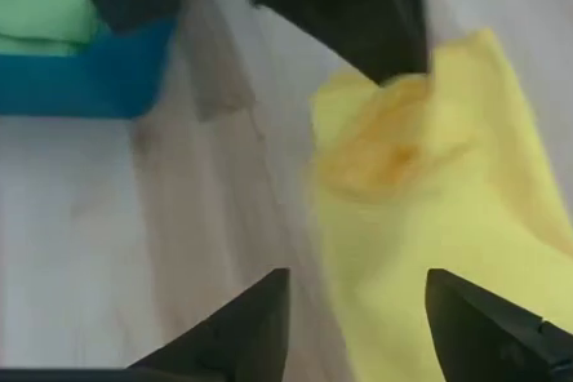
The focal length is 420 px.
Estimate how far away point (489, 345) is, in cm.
7.3
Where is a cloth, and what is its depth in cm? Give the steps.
Position in the image: (436, 196)
Edges: (324, 266), (553, 184)
Apparent size = sqrt((553 - 324)**2 + (266 - 184)**2) = 243 px
Real size ~ 11.9 cm
Distance from the camera = focal length * real size / apparent size = 420 * 11.9 / 243 = 20.6 cm
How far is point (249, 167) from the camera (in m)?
0.24
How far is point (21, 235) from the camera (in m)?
0.24
